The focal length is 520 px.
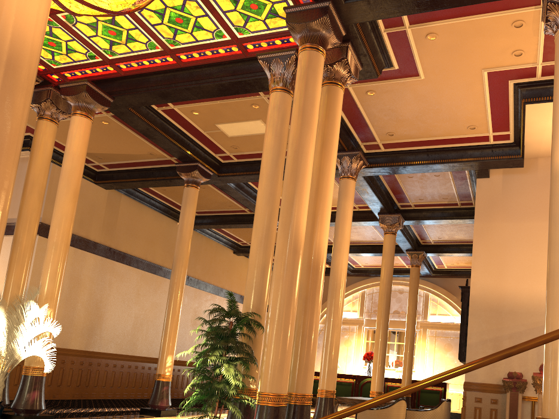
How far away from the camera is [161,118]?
37.8ft

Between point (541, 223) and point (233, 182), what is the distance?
7.52m

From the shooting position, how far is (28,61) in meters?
3.16

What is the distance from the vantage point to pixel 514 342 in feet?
33.4

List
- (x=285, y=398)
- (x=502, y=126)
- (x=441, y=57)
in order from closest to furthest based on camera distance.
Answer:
(x=285, y=398) → (x=441, y=57) → (x=502, y=126)

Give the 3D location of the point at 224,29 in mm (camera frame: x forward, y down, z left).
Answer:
(8444, -2630, 829)

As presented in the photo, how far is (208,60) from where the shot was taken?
931 cm

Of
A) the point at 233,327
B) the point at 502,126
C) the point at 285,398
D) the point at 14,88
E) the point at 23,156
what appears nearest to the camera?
the point at 14,88

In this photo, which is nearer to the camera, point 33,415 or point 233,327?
point 233,327

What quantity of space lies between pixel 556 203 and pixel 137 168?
11293 millimetres

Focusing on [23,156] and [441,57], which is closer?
[441,57]

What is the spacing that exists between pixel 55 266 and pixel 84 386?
666 cm

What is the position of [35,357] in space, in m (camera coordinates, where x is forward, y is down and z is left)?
(8.68, 2.44, 3.96)

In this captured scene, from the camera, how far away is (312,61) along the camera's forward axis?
715 centimetres

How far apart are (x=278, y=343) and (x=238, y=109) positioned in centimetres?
600

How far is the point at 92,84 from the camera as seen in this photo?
9984 millimetres

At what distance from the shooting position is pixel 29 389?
8.50 meters

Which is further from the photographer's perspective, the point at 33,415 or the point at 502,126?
the point at 502,126

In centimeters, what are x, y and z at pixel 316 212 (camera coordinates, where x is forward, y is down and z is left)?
(732, 5, -52)

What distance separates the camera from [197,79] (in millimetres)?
9580

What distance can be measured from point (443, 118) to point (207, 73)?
4.40 meters

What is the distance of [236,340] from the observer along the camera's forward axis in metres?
6.36

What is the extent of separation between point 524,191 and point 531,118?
1943 mm
